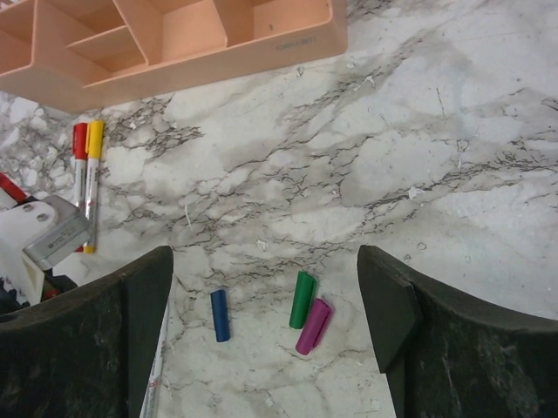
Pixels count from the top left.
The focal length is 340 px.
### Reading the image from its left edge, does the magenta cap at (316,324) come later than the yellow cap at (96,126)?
yes

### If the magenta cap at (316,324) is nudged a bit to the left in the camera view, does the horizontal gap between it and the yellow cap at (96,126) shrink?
yes

